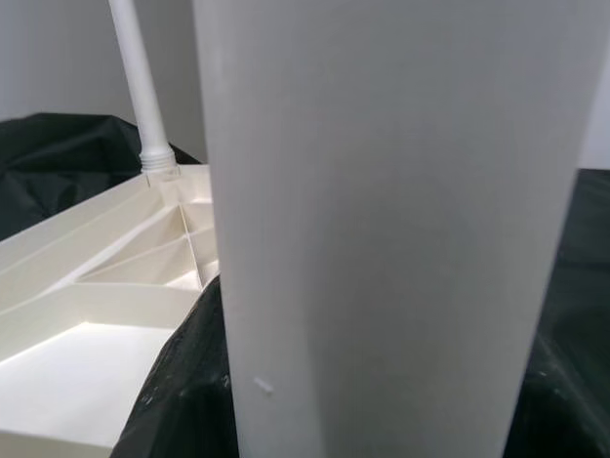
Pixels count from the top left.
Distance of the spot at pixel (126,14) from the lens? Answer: about 18.1 inches
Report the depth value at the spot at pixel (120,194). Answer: about 16.9 inches
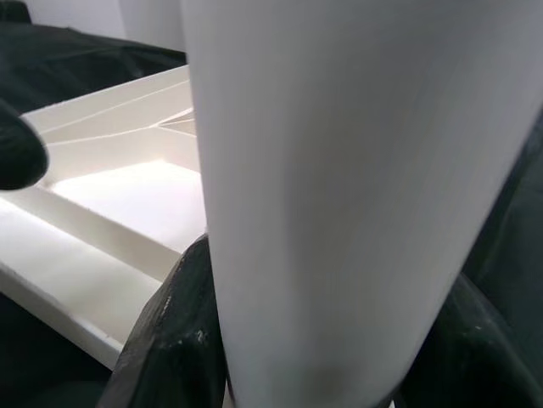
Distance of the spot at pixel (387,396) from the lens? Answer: about 2.5 inches
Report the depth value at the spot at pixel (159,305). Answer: about 2.4 inches
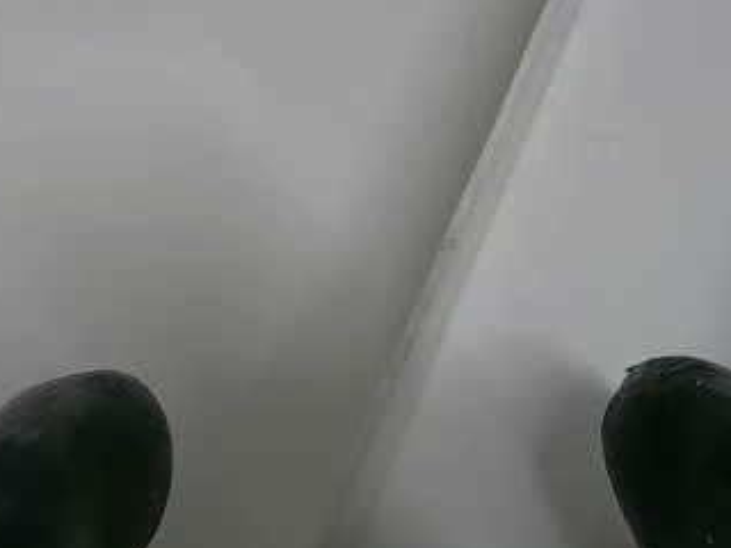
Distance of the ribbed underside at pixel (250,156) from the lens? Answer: about 6.7 inches
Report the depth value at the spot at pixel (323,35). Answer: about 7.1 inches
